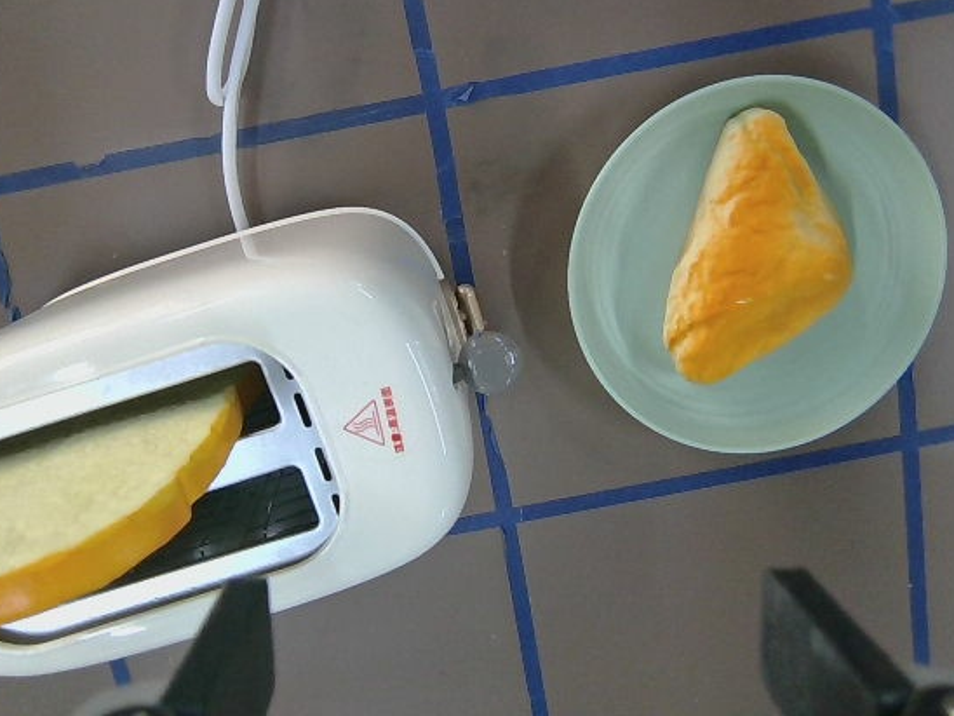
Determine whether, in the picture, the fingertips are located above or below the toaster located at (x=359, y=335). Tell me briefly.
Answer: The fingertips appear below the toaster located at (x=359, y=335) in the picture.
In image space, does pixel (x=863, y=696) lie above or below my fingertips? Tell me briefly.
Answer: In the picture, pixel (x=863, y=696) is below the fingertips.
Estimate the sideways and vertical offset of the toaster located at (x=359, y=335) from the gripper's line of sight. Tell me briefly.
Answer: 0.044 m to the left and 0.034 m up.
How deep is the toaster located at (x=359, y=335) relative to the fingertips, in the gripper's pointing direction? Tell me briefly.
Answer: Approximately 0.123 m.
